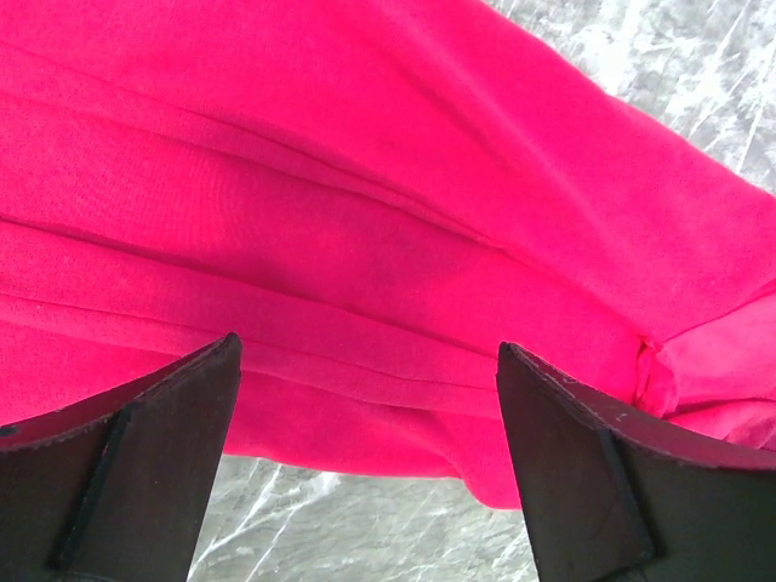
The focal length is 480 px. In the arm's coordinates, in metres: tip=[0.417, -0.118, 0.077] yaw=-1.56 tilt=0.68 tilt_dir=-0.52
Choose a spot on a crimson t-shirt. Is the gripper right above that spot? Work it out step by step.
Crimson t-shirt: at (365, 182)
Going straight down, the gripper lands at: (319, 294)
Gap right in the image ≈ 0.020 m
Gap up in the image ≈ 0.047 m
Image right, in the arm's axes = (cos(yaw), sin(yaw)) = (cos(-1.56), sin(-1.56)) = (0.011, -1.000)
Image up, in the arm's axes = (-sin(yaw), cos(yaw)) = (1.000, 0.011)
Move = gap right * image right + gap up * image up = 0.020 * (0.011, -1.000) + 0.047 * (1.000, 0.011) = (0.047, -0.019) m
Goal = tip + move = (0.417, -0.118) + (0.047, -0.019) = (0.464, -0.137) m
Distance to move = sqrt(0.047^2 + (-0.019)^2) = 0.051 m
Lined up (within 0.02 m)? 0.051 >= 0.02, so no
